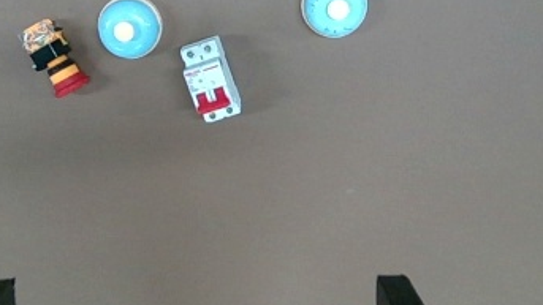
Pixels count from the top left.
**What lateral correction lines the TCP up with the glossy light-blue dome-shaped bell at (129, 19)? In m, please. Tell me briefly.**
About 0.087 metres left, I think.

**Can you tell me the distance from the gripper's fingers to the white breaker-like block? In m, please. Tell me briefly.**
0.407 metres from the fingertips.

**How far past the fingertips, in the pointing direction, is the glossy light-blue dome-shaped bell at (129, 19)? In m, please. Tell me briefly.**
0.433 metres along the approach axis.

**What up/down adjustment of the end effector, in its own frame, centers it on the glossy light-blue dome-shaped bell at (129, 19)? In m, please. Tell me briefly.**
Roughly 0.054 metres up.

